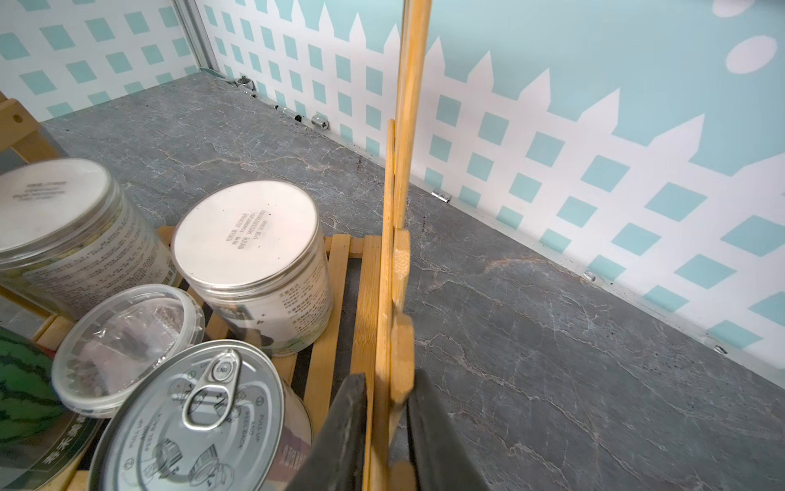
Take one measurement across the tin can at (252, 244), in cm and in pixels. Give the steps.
Actual size ~ 12.2 cm
Endpoints: (209, 196), (326, 325)
Apparent size = sqrt((326 - 209)**2 + (325 - 196)**2) = 174 px
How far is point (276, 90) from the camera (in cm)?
54.6
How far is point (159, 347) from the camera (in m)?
0.165
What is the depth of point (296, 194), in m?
0.191
